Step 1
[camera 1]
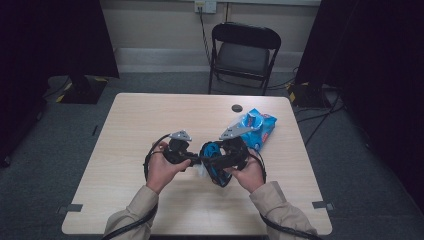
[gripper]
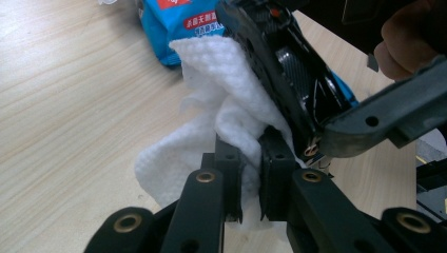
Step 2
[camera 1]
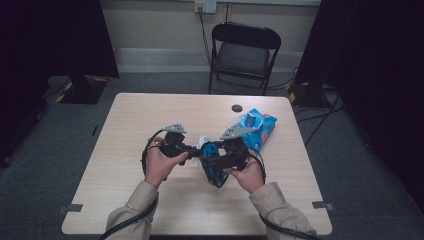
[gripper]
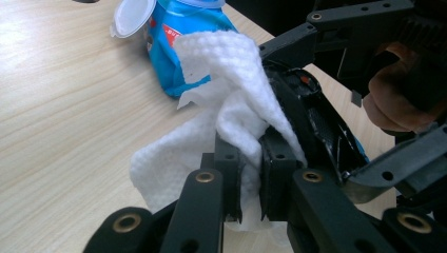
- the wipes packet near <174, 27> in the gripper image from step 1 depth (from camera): 20.5 cm.
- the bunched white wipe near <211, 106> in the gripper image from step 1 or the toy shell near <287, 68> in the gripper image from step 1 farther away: The bunched white wipe.
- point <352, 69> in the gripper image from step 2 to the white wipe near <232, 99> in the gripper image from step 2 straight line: 10.2 cm.
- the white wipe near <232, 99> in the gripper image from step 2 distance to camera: 9.0 cm.
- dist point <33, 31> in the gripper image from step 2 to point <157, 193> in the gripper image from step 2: 25.8 cm.
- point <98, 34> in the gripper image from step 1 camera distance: 24.1 cm.
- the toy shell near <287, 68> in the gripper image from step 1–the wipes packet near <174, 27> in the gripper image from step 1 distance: 16.1 cm.
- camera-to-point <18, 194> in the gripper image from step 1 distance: 14.7 cm.
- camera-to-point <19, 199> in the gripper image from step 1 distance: 14.6 cm.
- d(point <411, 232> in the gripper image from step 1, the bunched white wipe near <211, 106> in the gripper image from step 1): 7.9 cm.
